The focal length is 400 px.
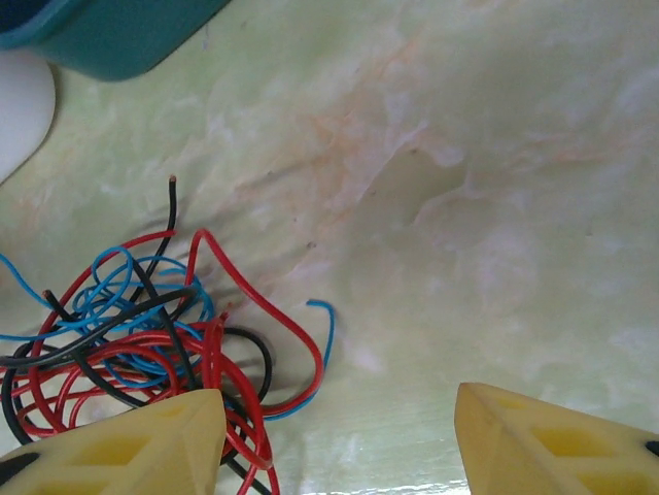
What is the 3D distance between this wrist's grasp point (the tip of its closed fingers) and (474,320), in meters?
0.089

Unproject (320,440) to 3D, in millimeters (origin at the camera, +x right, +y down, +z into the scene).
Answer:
(-5, 87, 181)

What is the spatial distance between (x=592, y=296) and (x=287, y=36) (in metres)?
0.178

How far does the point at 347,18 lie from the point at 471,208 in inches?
4.22

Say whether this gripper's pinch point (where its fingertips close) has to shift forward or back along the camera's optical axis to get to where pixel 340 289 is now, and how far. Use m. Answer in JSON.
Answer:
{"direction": "forward", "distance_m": 0.089}

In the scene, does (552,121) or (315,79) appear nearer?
(552,121)

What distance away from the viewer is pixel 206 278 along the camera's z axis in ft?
0.676

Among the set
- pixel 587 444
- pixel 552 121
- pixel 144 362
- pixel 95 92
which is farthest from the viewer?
pixel 95 92

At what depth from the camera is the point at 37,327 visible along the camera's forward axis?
0.246 m

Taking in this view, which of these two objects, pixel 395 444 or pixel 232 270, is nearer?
pixel 395 444

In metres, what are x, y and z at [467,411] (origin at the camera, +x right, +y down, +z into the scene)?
(0.029, 0.035, 0.086)

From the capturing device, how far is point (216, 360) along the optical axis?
0.534 feet

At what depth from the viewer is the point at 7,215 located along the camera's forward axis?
26.1 cm

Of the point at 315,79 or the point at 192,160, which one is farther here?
the point at 192,160

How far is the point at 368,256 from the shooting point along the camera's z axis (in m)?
0.178

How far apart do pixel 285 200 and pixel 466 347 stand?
104 mm

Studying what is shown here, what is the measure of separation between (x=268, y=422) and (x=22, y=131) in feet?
0.715

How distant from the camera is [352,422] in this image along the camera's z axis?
176 mm

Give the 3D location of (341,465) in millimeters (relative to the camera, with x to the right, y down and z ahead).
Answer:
(4, 96, 177)

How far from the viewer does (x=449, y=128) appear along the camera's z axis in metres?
0.169

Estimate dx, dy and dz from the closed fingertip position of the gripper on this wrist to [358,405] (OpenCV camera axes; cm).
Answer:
(1.0, 3.3, 8.3)

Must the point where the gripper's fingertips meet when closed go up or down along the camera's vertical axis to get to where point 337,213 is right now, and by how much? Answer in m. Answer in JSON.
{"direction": "up", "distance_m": 0.052}

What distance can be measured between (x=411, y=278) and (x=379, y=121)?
7.2 cm

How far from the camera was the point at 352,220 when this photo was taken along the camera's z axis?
0.595 ft

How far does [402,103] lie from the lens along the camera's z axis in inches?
6.95

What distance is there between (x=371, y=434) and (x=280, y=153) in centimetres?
13.6

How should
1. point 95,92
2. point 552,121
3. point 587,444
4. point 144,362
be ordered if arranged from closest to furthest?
point 587,444 < point 552,121 < point 144,362 < point 95,92
